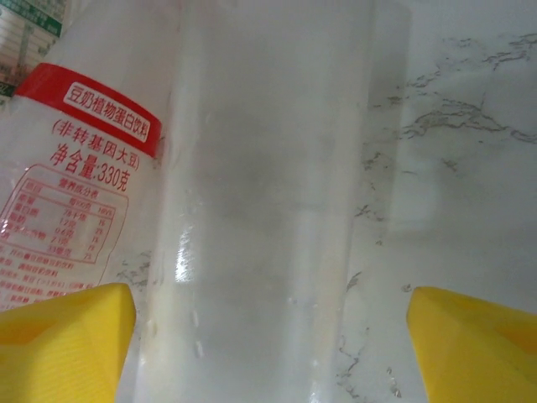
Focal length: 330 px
**Question:** Would light from a torch held at the green label at (32, 14) have to travel right or left across the picture to reach the bottle at (248, 274)?
1) left
2) right
**Answer:** 2

**Question:** To find the bottle at (248, 274) in the image after spotting the red label at (68, 91), should I look right or left?
1) right
2) left
**Answer:** 1

**Question:** For the slowest grab of the green label at (32, 14), should the gripper parked at the right or left edge of the picture be used?
1) right
2) left
**Answer:** 1

**Question:** Scrolling through this picture from its lower end, which of the bottle at (248, 274) or the green label at (32, 14) do you come across first?
1) the green label
2) the bottle
**Answer:** 2

**Question:** If the picture were mirrored top-to-bottom, would the bottle at (248, 274) then sit nearer the bottom edge than the green label at (32, 14)?
1) no
2) yes
**Answer:** 1

